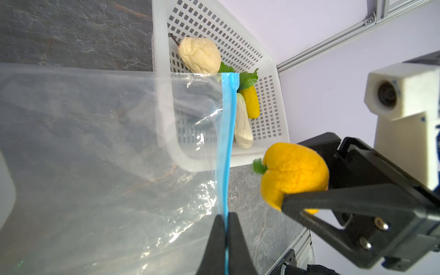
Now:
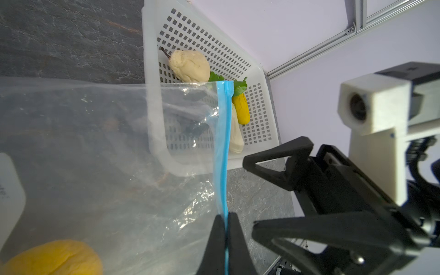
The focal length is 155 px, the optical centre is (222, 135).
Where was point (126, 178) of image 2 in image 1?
[133, 171]
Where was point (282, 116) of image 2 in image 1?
[291, 111]
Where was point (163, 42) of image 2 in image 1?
[173, 28]
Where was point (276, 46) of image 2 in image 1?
[288, 36]
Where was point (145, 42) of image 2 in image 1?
[155, 26]
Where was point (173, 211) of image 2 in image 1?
[179, 206]
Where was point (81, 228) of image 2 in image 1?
[87, 221]
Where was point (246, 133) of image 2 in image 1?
[255, 127]
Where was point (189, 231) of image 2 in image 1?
[196, 227]
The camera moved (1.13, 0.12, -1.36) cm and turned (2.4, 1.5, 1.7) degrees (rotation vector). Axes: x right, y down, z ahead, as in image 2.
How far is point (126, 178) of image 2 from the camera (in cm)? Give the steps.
Same point in image 1: (133, 171)
Lens distortion: small
Without the rotation = (133, 171) rotated by (-2.4, -1.5, -1.7) degrees = (128, 181)
Shift in y = 181 - 178 = 3 px, too small to triangulate
Estimated depth ≈ 23.0 cm
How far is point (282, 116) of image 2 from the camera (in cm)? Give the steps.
Same point in image 1: (291, 111)
Lens distortion: small
Without the rotation = (291, 111) rotated by (-2.4, -1.5, -1.7) degrees = (285, 116)
Shift in x = 285 - 282 = 3 px, too small to triangulate
Estimated depth ≈ 79.4 cm
